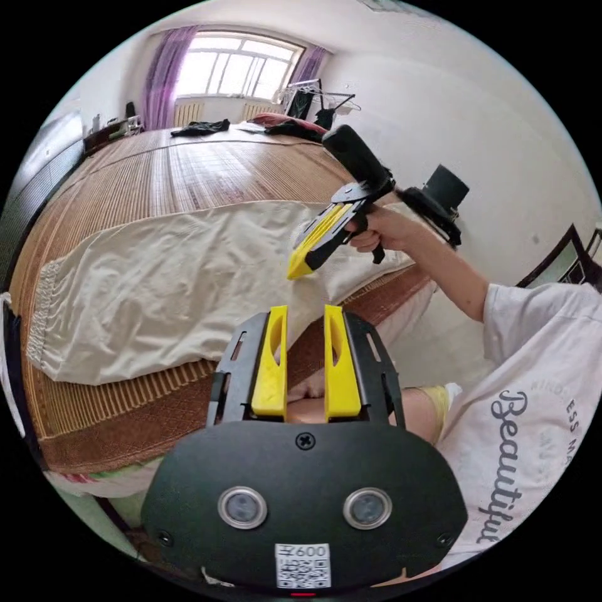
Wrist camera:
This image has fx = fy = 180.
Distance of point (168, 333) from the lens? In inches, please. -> 8.6 inches.
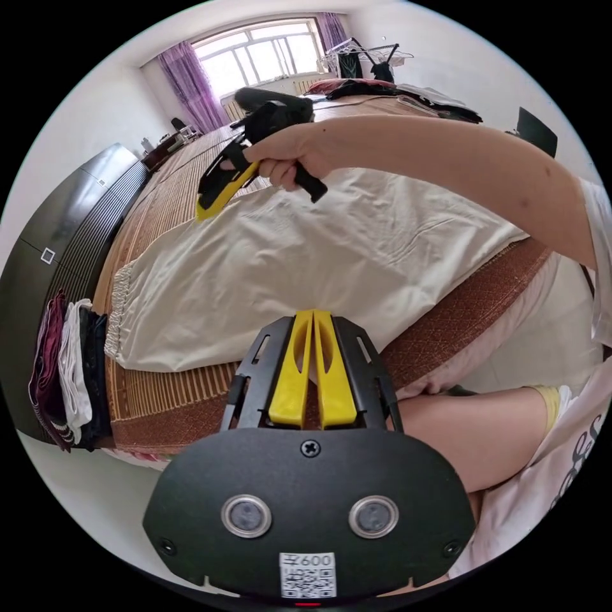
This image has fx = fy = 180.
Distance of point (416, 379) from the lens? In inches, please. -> 7.3 inches.
